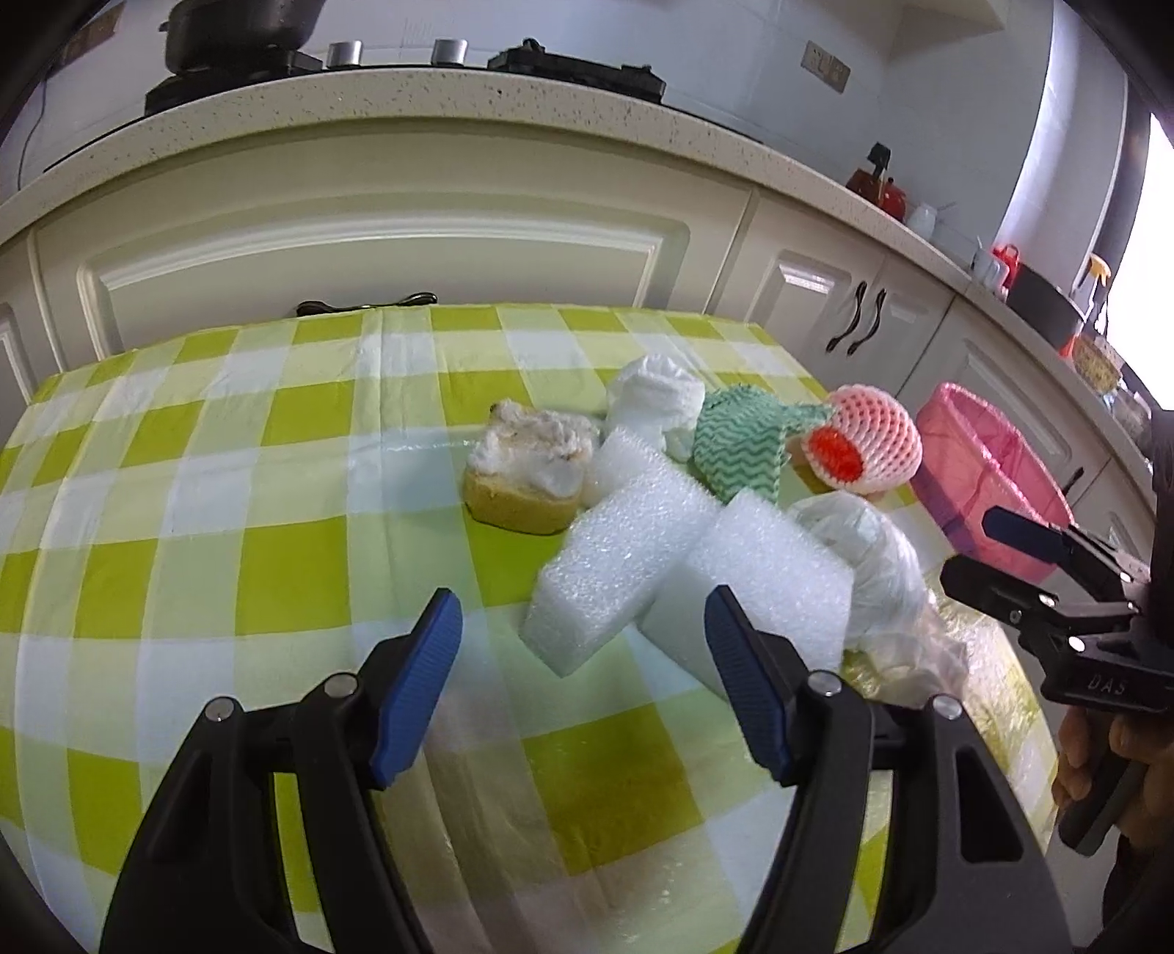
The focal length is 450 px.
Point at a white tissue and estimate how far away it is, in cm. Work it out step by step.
Location: (654, 398)
Endpoints: (607, 387), (699, 413)
Apparent size = √((699 − 607)² + (413 − 387)²) = 96 px
True size ≈ 5.3 cm
Depth = focal length × true size ÷ apparent size = 450 × 5.3 ÷ 96 = 24.8 cm
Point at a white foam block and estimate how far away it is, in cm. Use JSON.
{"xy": [609, 568], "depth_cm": 14.9}
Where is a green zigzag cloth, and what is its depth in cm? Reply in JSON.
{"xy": [743, 425], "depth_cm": 24.0}
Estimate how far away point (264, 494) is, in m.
0.190
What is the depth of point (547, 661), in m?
0.169
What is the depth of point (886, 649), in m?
0.168
